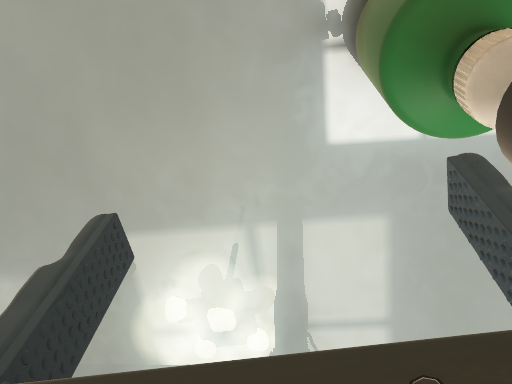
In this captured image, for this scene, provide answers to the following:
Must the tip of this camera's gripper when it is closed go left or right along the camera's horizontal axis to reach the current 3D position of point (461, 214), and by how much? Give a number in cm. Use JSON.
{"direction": "right", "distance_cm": 5.4}

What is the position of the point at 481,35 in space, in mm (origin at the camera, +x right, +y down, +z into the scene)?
(97, -68, 192)

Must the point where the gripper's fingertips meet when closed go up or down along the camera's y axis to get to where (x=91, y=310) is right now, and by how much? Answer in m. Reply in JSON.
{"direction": "down", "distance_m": 0.028}

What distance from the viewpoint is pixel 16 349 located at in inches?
3.94

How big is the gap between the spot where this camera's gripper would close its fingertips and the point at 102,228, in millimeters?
59

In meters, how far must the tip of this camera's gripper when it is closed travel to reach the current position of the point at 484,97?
0.105

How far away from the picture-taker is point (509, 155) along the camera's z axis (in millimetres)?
147

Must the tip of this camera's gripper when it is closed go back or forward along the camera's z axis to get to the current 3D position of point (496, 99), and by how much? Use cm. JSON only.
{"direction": "forward", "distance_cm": 3.4}

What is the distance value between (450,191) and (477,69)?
71 millimetres

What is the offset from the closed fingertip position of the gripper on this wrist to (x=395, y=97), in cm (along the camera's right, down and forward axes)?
(6.8, -5.8, 8.8)

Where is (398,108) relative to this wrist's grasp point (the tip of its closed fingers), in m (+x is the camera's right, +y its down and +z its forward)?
(0.071, -0.052, 0.092)

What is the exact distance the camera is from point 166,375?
0.066m

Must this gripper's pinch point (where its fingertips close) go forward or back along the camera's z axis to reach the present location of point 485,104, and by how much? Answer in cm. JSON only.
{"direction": "forward", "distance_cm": 3.5}

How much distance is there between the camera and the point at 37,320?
108 millimetres

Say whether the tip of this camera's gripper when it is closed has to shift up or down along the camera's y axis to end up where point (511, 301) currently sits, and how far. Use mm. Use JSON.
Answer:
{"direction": "down", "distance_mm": 19}

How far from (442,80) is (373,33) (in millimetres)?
60

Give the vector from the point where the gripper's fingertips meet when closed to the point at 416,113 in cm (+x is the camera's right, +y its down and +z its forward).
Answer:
(7.9, -4.9, 8.8)

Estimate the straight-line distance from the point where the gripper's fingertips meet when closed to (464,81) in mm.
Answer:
101

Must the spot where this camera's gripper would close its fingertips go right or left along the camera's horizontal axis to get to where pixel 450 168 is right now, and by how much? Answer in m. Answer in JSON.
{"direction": "right", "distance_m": 0.052}
